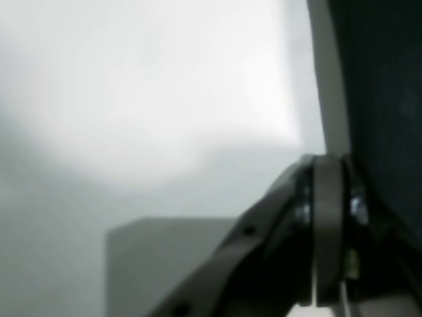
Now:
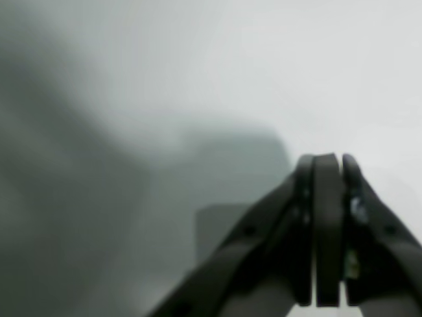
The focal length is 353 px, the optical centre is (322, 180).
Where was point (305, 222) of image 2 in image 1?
on the gripper
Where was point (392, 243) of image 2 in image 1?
on the gripper
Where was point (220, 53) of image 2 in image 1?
out of view
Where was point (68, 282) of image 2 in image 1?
out of view
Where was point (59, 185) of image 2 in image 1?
out of view
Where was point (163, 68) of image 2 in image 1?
out of view
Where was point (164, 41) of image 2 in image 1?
out of view
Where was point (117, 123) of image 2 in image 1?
out of view
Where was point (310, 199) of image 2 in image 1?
on the gripper
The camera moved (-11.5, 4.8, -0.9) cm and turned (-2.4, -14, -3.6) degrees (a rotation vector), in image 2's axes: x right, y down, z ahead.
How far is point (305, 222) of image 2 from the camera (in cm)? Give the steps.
In image 1: it moves with the camera, so can't triangulate
Depth ≈ 9.4 cm
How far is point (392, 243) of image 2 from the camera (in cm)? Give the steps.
In image 1: it moves with the camera, so can't triangulate
Depth ≈ 7.9 cm
